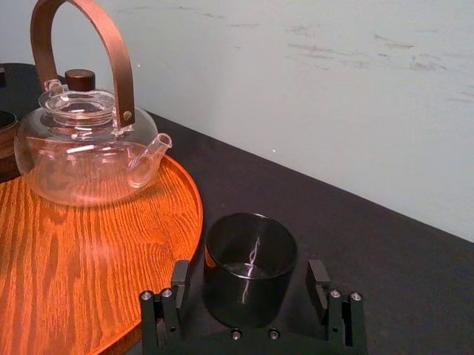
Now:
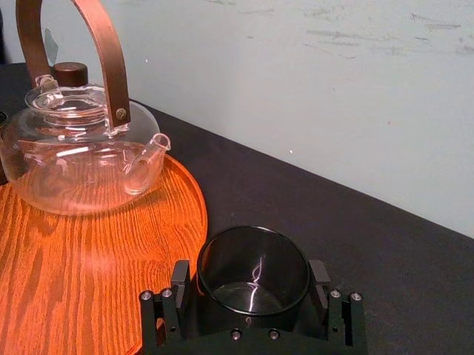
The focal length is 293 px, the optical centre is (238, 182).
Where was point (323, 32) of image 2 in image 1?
[302, 46]
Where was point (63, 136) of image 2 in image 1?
[75, 135]
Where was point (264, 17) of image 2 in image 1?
[250, 30]
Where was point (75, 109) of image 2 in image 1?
[83, 111]
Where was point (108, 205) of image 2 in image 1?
[112, 198]
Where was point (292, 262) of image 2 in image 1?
[277, 239]
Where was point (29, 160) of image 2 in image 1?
[42, 156]
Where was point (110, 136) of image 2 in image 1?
[117, 135]
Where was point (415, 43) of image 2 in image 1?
[379, 58]
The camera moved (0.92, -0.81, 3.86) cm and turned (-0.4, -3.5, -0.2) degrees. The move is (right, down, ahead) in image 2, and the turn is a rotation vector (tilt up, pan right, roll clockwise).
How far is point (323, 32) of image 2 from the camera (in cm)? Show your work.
Match in image 1: (302, 46)
Lens distortion: small
Without the rotation = (302, 46) rotated by (0.4, 3.5, 0.2) degrees = (322, 42)
Shift in y = 42 - 32 = 10 px
Pixels from centre = 42 - 182 = -140 px
Depth = (focal length × move down - pixels from centre × move ahead) / shift = (293 × (-0.81) - (-140) × 3.86) / 10 = (-237.33 - (-540.4)) / 10 = 303.07 / 10 = 30.3 cm
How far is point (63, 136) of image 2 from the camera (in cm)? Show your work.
Match in image 1: (75, 135)
Lens distortion: small
Without the rotation = (75, 135) rotated by (0.4, 3.5, 0.2) degrees = (98, 134)
Shift in x = 98 - 63 = 35 px
Pixels from centre = 98 - 238 = -140 px
Depth = (focal length × move right - pixels from centre × move ahead) / shift = (293 × 0.92 - (-140) × 3.86) / 35 = (269.56 - (-540.4)) / 35 = 809.96 / 35 = 23.1 cm
